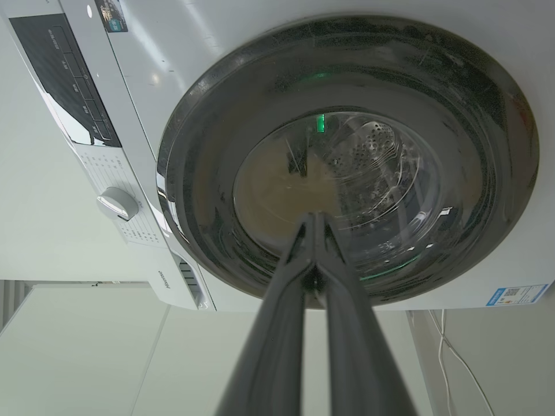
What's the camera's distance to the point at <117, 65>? 34.3 cm
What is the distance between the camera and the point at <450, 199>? 38.9 cm
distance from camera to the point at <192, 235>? 44.3 cm
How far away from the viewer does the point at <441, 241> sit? 44.0 cm
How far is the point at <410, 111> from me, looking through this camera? 29.7 cm
